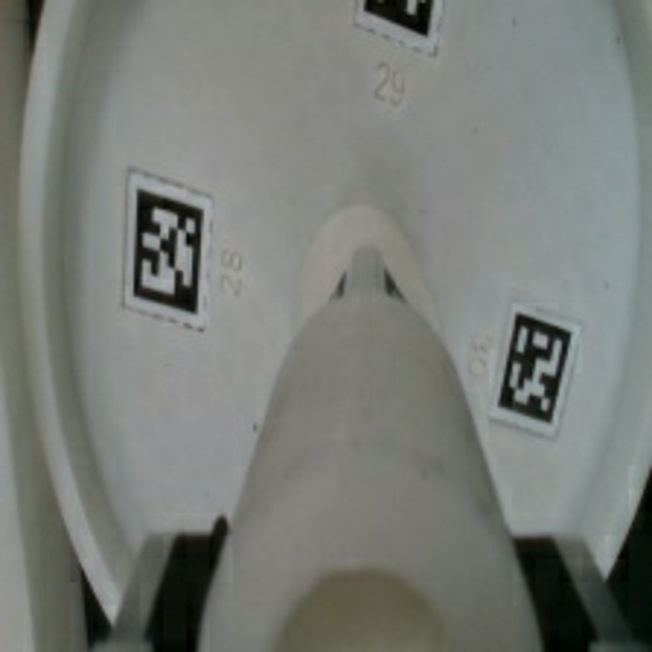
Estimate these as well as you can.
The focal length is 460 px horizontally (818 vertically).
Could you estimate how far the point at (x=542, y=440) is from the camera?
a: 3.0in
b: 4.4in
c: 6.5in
c
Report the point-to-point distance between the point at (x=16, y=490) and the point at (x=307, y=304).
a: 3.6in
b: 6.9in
a
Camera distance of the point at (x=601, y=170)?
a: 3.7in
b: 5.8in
b
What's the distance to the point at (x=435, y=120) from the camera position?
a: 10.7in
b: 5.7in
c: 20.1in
b
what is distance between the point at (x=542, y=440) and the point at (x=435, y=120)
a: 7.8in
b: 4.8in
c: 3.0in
c
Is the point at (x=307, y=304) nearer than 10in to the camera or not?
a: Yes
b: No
a
